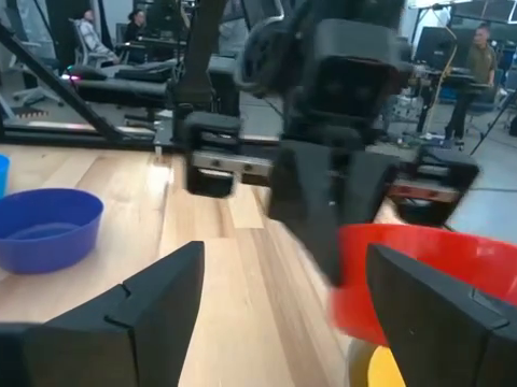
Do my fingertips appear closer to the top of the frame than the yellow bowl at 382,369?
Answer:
yes
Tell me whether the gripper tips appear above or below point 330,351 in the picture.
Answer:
above
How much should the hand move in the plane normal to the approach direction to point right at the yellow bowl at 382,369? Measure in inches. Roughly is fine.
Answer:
3 to the right, 6 down
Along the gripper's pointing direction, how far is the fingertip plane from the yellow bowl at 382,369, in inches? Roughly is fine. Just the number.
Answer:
4
